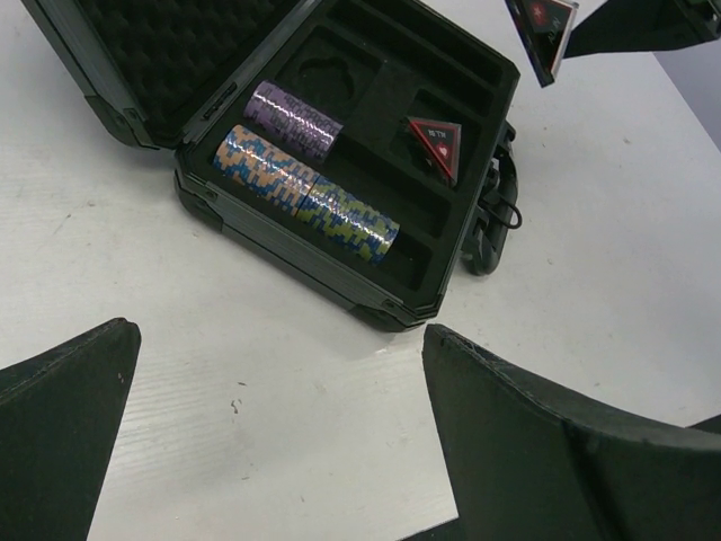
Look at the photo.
Prompt: left/right distance from the fingertips to the lid seen at 179,42
Report lengths in cm. Reply in plain English.
Response: Something like 7 cm left.

Prompt: From the tips of the fingers, how far forward along the approach axis is the lid seen at 179,42, in cm? Reply in plain English.
Response: 25 cm.

